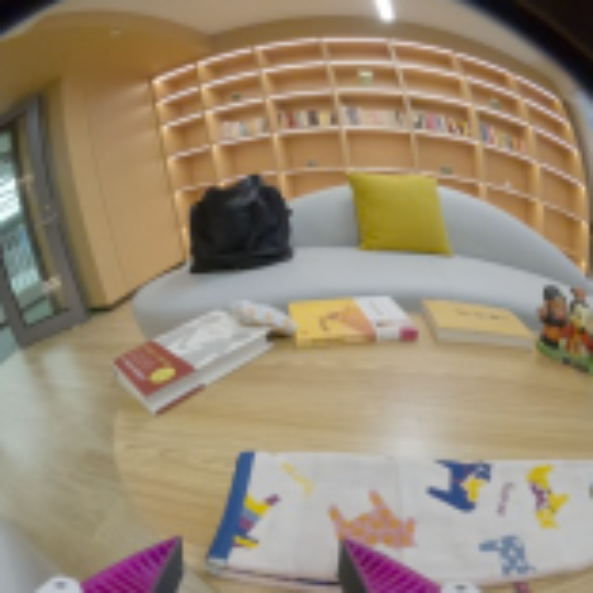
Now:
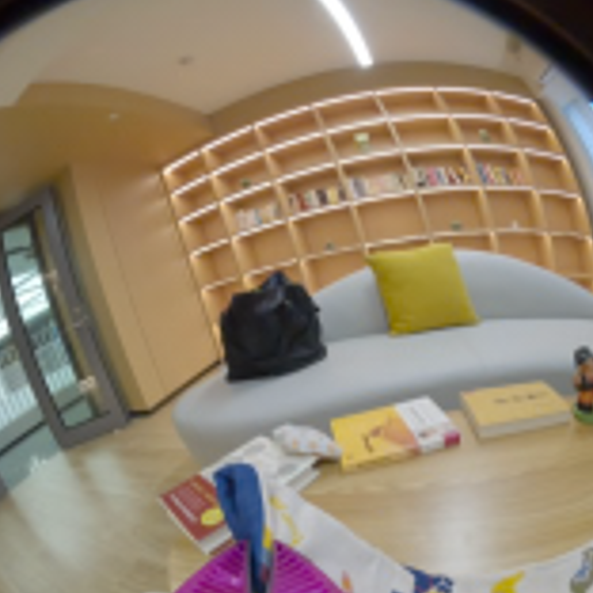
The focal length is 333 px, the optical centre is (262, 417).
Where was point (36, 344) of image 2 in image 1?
[3, 247]
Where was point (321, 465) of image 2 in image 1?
[275, 338]
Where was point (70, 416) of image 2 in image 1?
[31, 315]
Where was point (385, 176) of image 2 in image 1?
[382, 111]
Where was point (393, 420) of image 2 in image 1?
[351, 309]
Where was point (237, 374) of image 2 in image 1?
[201, 267]
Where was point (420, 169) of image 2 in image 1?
[419, 112]
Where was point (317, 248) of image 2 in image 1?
[299, 164]
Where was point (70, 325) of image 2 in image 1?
[39, 222]
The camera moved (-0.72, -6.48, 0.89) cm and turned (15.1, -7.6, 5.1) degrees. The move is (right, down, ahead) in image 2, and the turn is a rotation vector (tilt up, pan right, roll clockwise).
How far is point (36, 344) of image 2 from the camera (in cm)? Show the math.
Same point in image 1: (3, 247)
Lens distortion: too large to triangulate
Depth ≈ 213.5 cm
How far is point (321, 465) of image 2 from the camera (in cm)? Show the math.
Same point in image 1: (275, 338)
Lens distortion: small
With the camera's turn undone = (275, 338) rotated by (-15.1, 7.6, -5.1) degrees = (316, 424)
Shift in y = 424 − 465 = -41 px
Pixels from centre = 424 − 417 = 7 px
Depth = (focal length × move down − pixels from centre × move ahead) ÷ shift = (333 × (-6.48) − 7 × 0.89) ÷ (-41) = (-2157.84 − 6.23) ÷ (-41) = -2164.07 ÷ (-41) = 52.8 cm
